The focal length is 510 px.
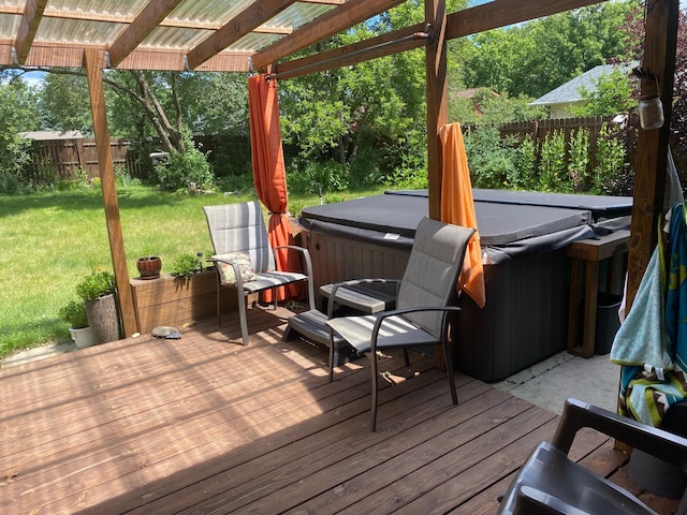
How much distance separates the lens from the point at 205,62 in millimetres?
4586

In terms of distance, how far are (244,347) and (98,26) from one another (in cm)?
257

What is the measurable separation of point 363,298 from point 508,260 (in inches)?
39.7

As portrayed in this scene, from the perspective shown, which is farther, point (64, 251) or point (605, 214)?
point (64, 251)

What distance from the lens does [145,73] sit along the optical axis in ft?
40.8

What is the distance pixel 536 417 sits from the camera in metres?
2.68

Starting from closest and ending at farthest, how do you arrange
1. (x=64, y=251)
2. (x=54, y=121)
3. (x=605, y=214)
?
(x=605, y=214)
(x=64, y=251)
(x=54, y=121)

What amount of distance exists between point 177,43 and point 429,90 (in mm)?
2531

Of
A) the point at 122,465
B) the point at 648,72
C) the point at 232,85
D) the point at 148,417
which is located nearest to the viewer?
the point at 648,72

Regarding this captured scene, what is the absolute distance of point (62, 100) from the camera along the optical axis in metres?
15.7

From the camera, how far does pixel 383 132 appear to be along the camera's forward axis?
1210cm

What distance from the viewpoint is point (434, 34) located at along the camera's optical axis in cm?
287

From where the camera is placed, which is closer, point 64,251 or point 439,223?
point 439,223

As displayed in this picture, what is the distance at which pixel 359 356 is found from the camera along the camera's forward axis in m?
3.46

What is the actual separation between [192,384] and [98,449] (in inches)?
29.6

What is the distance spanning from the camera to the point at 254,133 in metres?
4.69

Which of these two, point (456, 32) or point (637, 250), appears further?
point (456, 32)

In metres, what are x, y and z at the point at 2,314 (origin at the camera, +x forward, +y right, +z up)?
(4.95, -3.32, -0.56)

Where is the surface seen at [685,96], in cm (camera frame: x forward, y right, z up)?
(533, 358, 169)

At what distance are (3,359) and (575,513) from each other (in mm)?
4085

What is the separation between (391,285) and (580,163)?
5.92m

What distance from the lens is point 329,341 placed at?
129 inches

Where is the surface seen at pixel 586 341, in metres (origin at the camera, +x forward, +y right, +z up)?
(3.37, 1.61, -0.56)
